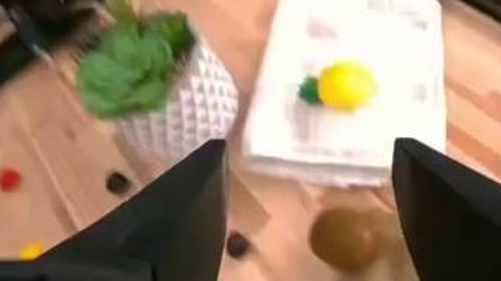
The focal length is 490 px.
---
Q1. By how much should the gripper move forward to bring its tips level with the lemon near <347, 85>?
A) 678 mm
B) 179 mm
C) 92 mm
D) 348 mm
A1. D) 348 mm

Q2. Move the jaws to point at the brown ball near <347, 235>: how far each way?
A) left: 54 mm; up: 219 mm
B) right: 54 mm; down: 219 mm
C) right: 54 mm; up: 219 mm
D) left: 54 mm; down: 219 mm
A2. B) right: 54 mm; down: 219 mm

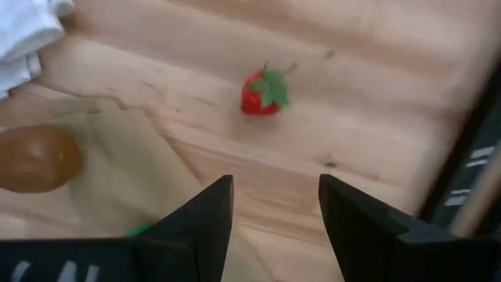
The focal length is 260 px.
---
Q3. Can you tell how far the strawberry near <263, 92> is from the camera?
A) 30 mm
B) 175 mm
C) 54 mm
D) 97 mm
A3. B) 175 mm

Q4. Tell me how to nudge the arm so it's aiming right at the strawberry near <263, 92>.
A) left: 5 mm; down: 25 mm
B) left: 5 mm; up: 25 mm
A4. B) left: 5 mm; up: 25 mm

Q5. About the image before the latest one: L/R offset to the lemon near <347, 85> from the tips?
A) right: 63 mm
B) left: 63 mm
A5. A) right: 63 mm

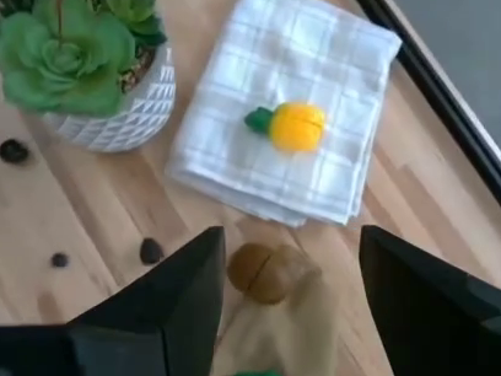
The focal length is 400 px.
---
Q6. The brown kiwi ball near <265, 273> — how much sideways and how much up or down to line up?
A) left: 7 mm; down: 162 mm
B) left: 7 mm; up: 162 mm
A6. A) left: 7 mm; down: 162 mm

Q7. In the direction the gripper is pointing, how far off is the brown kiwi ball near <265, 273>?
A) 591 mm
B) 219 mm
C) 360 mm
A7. B) 219 mm

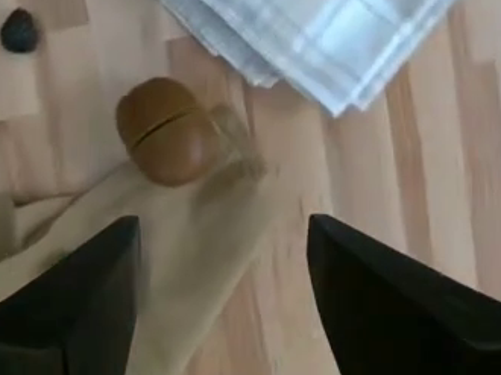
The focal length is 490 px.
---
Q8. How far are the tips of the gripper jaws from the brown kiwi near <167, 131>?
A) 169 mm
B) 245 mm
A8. A) 169 mm

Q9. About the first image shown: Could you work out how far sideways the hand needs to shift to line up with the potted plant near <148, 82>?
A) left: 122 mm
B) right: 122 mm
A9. A) left: 122 mm

